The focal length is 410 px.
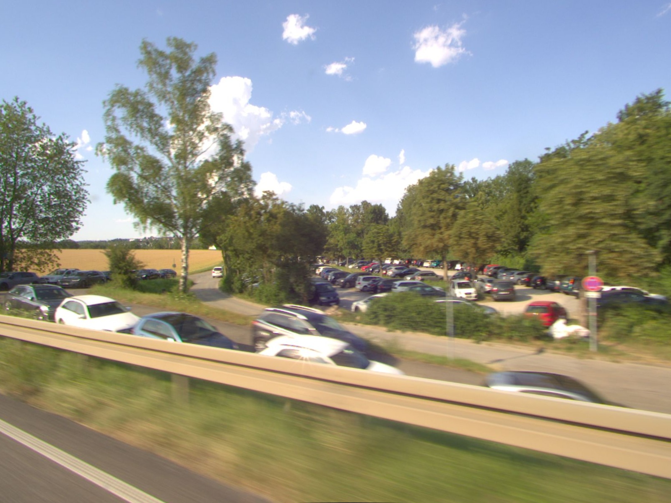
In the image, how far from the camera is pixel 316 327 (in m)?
15.1

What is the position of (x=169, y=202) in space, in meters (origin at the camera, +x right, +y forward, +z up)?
(-9.68, 24.37, 2.72)

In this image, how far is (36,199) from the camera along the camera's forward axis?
35590 mm

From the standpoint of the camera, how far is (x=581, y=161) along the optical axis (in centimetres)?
1864

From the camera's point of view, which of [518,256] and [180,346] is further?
[518,256]

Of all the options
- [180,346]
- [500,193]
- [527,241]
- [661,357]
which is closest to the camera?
[180,346]

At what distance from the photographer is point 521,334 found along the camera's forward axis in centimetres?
1877

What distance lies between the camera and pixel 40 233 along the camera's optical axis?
36465 millimetres

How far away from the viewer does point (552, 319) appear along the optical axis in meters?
21.4

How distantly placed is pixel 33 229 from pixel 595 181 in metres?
40.0

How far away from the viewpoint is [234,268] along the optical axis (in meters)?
43.2

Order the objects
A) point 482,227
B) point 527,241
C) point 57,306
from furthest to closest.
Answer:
point 527,241
point 482,227
point 57,306

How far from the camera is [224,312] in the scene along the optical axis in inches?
839

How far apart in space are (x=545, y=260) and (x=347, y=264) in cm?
5611

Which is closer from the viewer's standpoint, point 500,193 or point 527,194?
point 527,194

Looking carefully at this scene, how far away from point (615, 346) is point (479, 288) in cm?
2206

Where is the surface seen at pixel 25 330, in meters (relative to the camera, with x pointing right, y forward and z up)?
(-4.55, 6.19, -1.13)

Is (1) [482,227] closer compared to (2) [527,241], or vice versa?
(1) [482,227]

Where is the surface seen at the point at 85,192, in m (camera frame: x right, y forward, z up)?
(-24.28, 40.96, 5.49)

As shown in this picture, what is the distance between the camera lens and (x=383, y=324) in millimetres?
23854

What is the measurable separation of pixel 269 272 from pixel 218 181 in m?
11.4

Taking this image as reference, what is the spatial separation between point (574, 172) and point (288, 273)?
20.9 m

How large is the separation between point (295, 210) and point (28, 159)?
24196 millimetres
